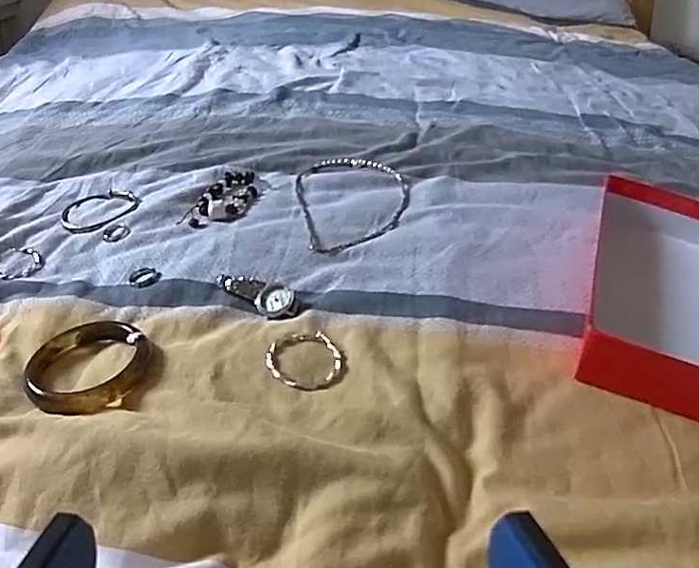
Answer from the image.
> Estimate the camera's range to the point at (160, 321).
approximately 34.5 cm
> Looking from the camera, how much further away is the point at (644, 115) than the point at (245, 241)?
approximately 33.9 cm
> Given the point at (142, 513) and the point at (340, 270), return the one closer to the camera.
the point at (142, 513)
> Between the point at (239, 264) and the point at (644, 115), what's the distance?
approximately 67.1 cm
